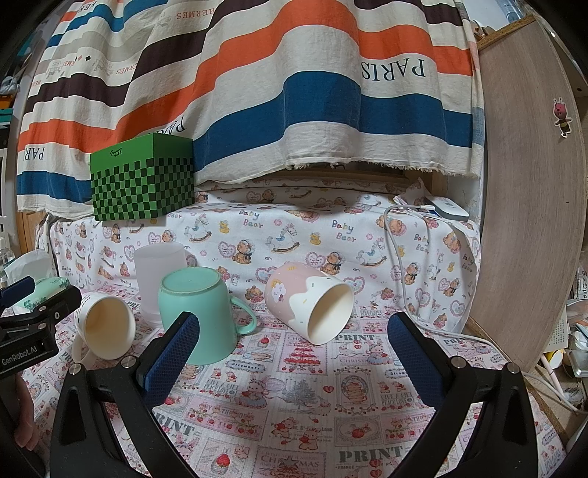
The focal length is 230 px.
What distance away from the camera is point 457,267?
31.6 centimetres

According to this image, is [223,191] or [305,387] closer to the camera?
[305,387]

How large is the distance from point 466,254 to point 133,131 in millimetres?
674

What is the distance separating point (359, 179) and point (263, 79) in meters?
0.26

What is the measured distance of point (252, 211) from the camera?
316 millimetres

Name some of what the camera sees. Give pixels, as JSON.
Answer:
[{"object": "frosted clear cup", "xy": [160, 276]}, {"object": "teal mug", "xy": [200, 313]}, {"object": "wooden panel", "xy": [529, 184]}, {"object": "white cable", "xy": [401, 271]}]

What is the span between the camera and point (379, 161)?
1.050ft

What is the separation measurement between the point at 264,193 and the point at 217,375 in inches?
12.48

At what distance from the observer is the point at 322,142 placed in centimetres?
21.7

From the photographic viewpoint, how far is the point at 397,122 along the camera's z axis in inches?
11.11

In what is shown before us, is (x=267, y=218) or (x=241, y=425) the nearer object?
(x=241, y=425)

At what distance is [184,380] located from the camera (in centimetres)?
18.6

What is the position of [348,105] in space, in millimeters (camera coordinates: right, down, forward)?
(63, -167, 222)

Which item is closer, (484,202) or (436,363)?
(436,363)

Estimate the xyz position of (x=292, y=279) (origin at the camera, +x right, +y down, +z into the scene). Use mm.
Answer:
(-2, 37, 267)

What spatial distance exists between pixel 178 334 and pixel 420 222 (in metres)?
0.33

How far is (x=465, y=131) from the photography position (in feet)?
0.86

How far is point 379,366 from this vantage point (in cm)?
21.8
